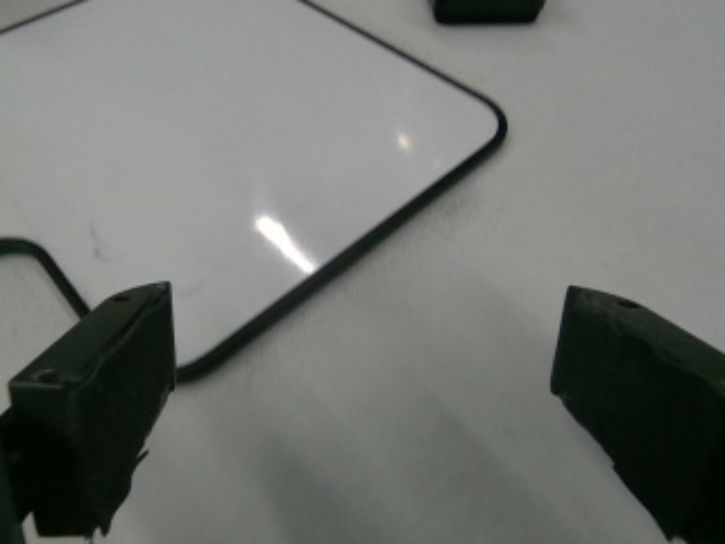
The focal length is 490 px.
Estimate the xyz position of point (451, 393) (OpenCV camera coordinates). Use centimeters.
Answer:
(2.3, 3.1, 13.0)

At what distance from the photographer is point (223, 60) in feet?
0.68

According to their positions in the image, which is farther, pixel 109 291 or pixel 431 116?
pixel 431 116

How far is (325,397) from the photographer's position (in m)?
0.13

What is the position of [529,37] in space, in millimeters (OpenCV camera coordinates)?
(73, -104, 226)

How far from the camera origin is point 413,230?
15.9 centimetres

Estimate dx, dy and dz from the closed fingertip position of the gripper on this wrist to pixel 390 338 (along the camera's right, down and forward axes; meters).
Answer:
(0.010, 0.012, 0.025)

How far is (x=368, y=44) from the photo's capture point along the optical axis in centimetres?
21.4

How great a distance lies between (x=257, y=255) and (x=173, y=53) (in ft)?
0.40

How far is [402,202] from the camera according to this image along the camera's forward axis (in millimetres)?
162

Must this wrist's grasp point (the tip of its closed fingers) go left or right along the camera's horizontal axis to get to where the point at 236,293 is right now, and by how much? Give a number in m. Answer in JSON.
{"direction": "left", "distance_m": 0.034}

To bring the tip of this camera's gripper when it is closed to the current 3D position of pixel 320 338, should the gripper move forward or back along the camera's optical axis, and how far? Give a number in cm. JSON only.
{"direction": "forward", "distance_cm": 2.4}

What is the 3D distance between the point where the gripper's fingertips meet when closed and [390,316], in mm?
31

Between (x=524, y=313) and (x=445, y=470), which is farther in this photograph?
(x=524, y=313)

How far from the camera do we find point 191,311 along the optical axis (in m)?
0.14

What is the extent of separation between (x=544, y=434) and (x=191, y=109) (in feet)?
0.54

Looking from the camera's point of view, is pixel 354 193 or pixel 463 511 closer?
pixel 463 511

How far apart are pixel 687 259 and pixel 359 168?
0.10 metres

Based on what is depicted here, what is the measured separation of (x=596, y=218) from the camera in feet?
0.55

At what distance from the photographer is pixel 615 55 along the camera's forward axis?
0.22 metres

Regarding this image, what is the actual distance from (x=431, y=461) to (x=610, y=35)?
209 millimetres

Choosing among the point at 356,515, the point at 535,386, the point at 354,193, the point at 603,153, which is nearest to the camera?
the point at 356,515

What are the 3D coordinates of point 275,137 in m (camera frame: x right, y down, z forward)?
(-0.032, -0.049, 0.178)

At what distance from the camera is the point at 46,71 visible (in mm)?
199

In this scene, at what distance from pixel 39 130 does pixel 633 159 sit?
8.67 inches

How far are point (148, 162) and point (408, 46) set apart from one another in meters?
0.12

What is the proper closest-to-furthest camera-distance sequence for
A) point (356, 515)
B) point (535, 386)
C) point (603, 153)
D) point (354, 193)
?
point (356, 515)
point (535, 386)
point (354, 193)
point (603, 153)
